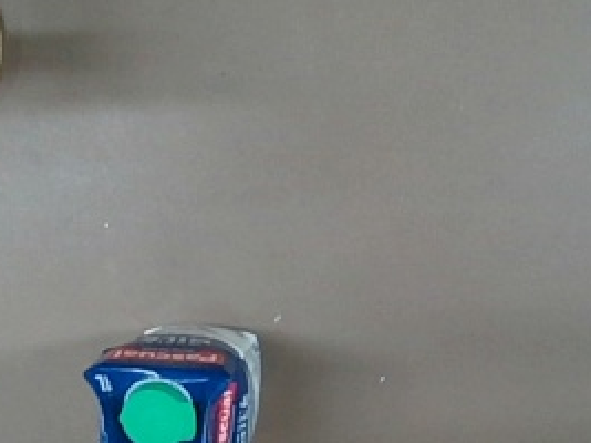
Estimate the distance that separates pixel (3, 12) and the milk @ (173, 428). Measure in mm.
=> Around 330 mm, point to point.
Estimate the distance from the camera to pixel (3, 12). Measure in mm.
=> 582 mm or so.
Of the milk @ (173, 428) and pixel (392, 198), which has the smaller depth?
=> That would be the milk @ (173, 428).
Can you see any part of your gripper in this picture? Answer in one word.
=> No
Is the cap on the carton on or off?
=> It is on.
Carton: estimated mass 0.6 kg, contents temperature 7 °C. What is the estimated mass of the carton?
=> The carton's estimated mass is 0.6 kg.
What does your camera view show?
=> A blue carton with a green cap and red Pascual labels stands on a plain grey-brown surface, with the edge of another object just visible at the upper left.
